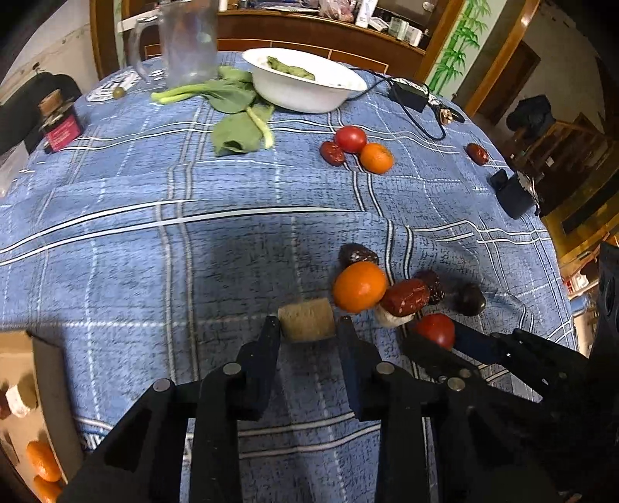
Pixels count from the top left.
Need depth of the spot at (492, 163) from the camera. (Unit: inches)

12.3

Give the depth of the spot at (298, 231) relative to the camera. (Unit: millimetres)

154

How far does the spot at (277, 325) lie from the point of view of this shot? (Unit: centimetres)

11.2

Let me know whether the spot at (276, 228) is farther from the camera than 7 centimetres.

Yes.

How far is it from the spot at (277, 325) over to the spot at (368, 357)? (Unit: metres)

0.047

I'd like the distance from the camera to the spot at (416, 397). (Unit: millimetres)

60

